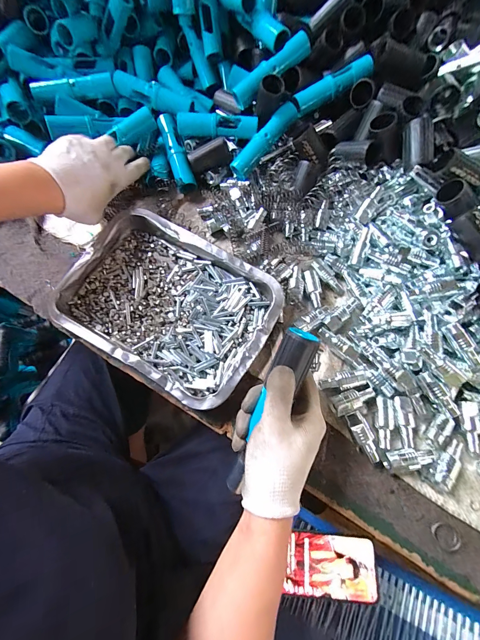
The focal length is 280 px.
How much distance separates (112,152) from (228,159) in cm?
16.4

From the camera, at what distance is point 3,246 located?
414 millimetres

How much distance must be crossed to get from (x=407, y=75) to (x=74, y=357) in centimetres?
73.3

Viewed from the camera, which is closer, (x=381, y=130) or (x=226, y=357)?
(x=226, y=357)

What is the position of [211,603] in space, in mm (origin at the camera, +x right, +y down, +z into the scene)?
(-25, 241, 238)

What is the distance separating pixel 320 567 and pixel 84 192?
588 millimetres

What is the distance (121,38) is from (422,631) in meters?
1.12

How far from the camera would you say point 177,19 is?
1.397 feet

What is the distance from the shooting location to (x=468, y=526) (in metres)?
0.28

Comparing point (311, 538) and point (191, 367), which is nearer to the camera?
point (191, 367)

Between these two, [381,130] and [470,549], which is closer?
[470,549]

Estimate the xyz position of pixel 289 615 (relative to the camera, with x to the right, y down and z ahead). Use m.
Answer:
(0.086, 0.514, 0.487)

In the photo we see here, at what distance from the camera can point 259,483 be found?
0.765 feet

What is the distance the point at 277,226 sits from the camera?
417mm

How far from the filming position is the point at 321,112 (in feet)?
1.41

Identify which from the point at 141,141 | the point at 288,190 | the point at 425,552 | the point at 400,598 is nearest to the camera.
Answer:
the point at 425,552

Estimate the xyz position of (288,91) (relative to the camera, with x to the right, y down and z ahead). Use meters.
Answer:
(0.071, -0.336, 0.411)

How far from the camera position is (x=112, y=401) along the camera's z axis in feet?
1.71

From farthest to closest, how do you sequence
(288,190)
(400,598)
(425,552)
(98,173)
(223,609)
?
(400,598)
(288,190)
(98,173)
(425,552)
(223,609)

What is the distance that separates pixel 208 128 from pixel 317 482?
19.79 inches

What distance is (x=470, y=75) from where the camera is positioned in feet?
1.27

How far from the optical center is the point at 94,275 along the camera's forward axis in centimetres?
37.6

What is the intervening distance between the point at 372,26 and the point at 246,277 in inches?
16.41
